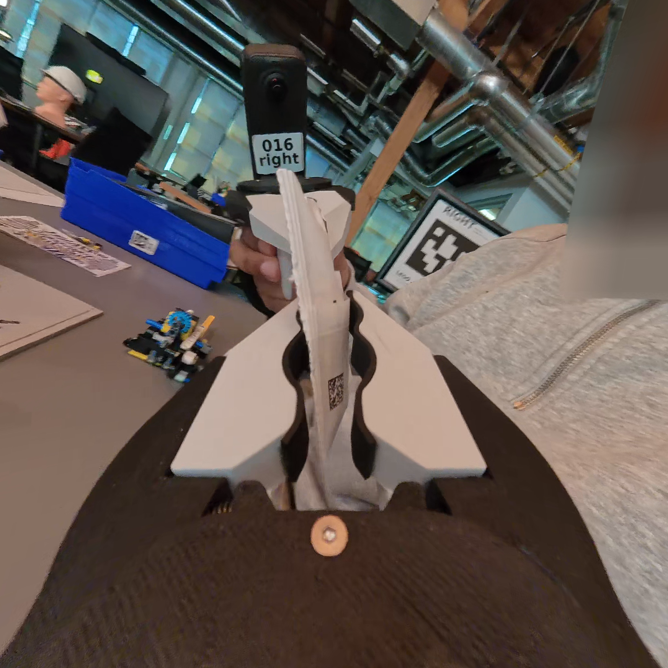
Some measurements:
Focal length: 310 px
Query: How far does pixel (515, 292) lie from the point of view of this shot?
A: 28.5 centimeters B: 7.3 centimeters C: 14.4 centimeters D: 3.7 centimeters
Result: A
Query: Please report the distance between the lens and pixel (488, 134).
A: 114.7 centimeters B: 251.6 centimeters C: 23.8 centimeters D: 52.3 centimeters
Result: B
Query: Pixel (79, 389) further away than pixel (32, 46)?
A: No B: Yes
Result: A
Query: How far are pixel (79, 389) and pixel (32, 46) from each other?
A: 782.3 centimeters B: 1542.7 centimeters C: 1098.6 centimeters D: 2166.5 centimeters
Result: A
